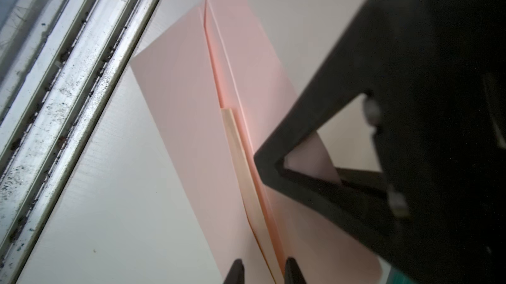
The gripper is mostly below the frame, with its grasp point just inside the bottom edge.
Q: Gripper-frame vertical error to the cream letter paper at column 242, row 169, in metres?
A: Up 0.028 metres.
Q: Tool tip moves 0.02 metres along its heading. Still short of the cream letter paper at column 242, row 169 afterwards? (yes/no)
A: Yes.
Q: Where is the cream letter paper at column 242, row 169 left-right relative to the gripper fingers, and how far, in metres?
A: Left 0.011 metres.
